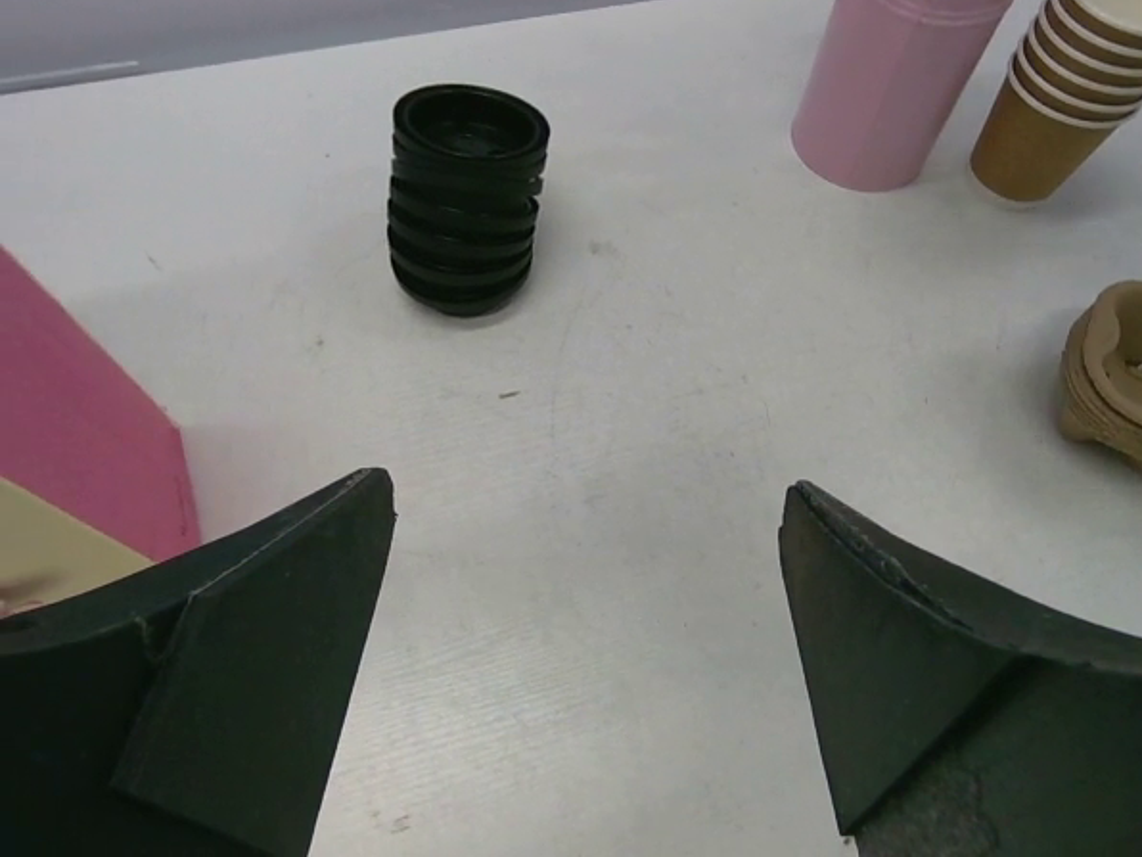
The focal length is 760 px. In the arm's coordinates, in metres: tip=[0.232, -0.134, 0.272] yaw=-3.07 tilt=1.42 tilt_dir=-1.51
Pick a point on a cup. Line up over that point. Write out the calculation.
Cup: at (905, 41)
Spot straight below the gripper: (567, 706)
Offset right in the image: about 0.189 m
Offset up in the image: about 0.363 m
Image right, in the arm's axes = (cos(yaw), sin(yaw)) = (cos(-3.07), sin(-3.07)) = (-0.997, -0.072)
Image up, in the arm's axes = (-sin(yaw), cos(yaw)) = (0.072, -0.997)
Move = offset right * image right + offset up * image up = 0.189 * (-0.997, -0.072) + 0.363 * (0.072, -0.997) = (-0.162, -0.376) m
Target = tip + move = (0.232, -0.134) + (-0.162, -0.376) = (0.070, -0.510) m
Distance to move = sqrt((-0.162)^2 + (-0.376)^2) = 0.409 m
Lined up before the move (within 0.02 m)? 0.409 >= 0.02, so no
